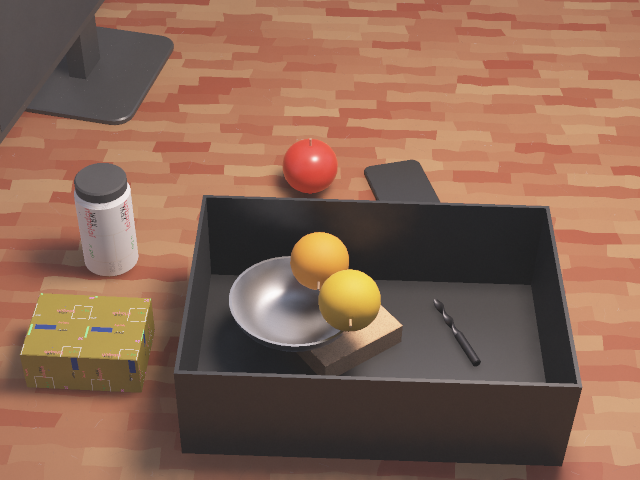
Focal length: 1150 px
range to point (x=331, y=209): 127 centimeters
range to the jar near (x=105, y=219): 127 centimeters
range to point (x=249, y=138): 154 centimeters
range to the bowl near (x=279, y=308): 126 centimeters
range to point (x=411, y=207): 126 centimeters
range to point (x=414, y=161): 150 centimeters
sensor-to-point (x=40, y=319) distance: 121 centimeters
